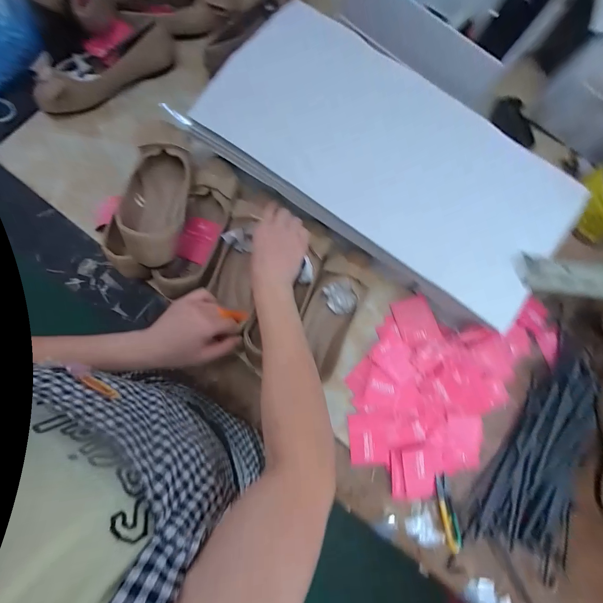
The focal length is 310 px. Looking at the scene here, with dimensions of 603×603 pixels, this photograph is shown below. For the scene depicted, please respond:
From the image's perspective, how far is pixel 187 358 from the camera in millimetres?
396

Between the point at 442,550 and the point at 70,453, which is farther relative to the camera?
the point at 442,550

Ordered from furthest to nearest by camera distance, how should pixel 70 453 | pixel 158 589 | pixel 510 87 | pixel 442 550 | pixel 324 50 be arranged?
pixel 510 87, pixel 324 50, pixel 442 550, pixel 70 453, pixel 158 589

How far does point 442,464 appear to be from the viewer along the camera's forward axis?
0.462 m

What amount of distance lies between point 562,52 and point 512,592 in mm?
966

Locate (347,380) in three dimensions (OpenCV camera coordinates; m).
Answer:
(0.072, 0.123, 0.478)

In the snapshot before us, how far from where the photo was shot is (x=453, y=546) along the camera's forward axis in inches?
17.45

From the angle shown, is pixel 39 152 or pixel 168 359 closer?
pixel 168 359

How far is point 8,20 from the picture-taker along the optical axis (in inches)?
18.96

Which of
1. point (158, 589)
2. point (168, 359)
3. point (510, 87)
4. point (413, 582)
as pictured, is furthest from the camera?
point (413, 582)

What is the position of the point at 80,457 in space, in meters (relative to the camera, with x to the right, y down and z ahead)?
(-0.154, 0.109, 0.213)

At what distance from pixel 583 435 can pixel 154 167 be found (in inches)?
30.82

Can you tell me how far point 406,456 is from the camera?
0.454 metres

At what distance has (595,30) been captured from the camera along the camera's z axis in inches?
19.89

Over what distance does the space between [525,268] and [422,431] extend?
278 mm

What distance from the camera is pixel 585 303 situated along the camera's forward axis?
0.537 metres

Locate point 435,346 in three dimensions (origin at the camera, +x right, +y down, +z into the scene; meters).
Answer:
(0.210, 0.070, 0.482)

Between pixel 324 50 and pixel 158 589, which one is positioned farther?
pixel 324 50

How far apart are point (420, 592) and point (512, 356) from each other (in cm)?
114.4

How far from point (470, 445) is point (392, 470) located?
0.419 ft

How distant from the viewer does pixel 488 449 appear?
470mm

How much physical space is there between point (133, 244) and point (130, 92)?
364 mm

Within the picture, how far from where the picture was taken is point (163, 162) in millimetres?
456
